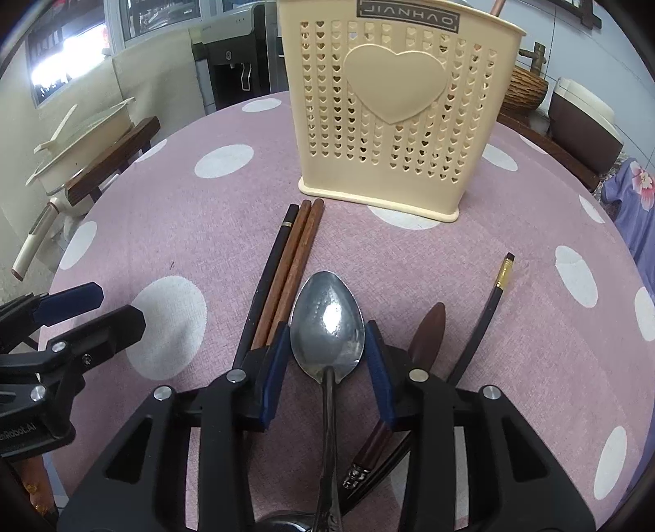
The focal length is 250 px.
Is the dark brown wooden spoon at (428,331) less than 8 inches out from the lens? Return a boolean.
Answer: True
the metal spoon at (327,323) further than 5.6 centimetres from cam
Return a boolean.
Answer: True
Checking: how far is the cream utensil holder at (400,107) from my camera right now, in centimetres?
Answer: 12.2
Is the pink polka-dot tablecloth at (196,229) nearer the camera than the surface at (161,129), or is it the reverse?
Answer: pink polka-dot tablecloth at (196,229)
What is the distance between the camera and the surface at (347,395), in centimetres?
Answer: 11.1
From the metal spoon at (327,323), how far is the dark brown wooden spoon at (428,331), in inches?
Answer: 2.0
